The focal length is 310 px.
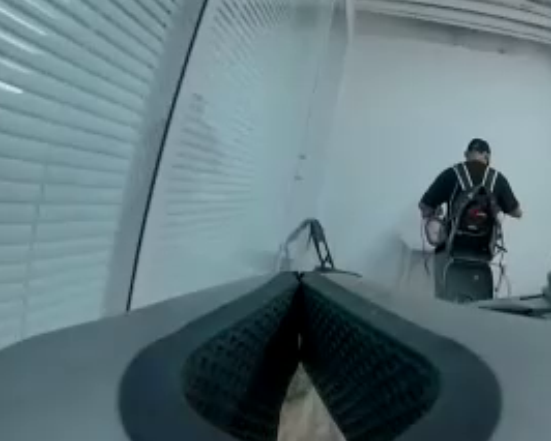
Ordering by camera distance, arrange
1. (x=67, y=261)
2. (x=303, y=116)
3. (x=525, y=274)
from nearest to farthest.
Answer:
(x=67, y=261) < (x=303, y=116) < (x=525, y=274)

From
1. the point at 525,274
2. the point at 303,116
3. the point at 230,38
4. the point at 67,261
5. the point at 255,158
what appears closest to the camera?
the point at 67,261

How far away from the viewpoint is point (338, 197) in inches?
97.09

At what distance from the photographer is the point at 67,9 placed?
0.217 m

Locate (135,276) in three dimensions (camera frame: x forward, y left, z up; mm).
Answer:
(473, 209, -91)

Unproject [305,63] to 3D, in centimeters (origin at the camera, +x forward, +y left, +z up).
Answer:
(106.2, -11.1, 58.3)

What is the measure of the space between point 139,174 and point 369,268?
7.569 feet

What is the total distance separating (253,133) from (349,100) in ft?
6.216

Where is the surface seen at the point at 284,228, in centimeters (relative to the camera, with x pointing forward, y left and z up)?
(146.6, -4.2, -3.9)

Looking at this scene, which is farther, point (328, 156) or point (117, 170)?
point (328, 156)

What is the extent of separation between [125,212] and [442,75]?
2.693 metres

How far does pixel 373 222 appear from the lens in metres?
2.444

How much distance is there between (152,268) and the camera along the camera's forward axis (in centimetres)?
51.3

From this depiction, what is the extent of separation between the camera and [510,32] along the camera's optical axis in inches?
71.90

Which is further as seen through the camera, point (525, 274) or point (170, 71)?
point (525, 274)

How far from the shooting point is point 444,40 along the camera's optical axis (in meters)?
2.186

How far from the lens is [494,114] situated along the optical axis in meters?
2.173

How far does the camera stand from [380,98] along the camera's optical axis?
2340mm

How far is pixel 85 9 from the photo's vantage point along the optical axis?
0.235 m

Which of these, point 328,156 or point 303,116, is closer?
point 303,116

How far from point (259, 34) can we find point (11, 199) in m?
0.601

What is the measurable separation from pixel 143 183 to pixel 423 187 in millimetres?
2358

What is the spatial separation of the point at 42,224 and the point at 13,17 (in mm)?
199
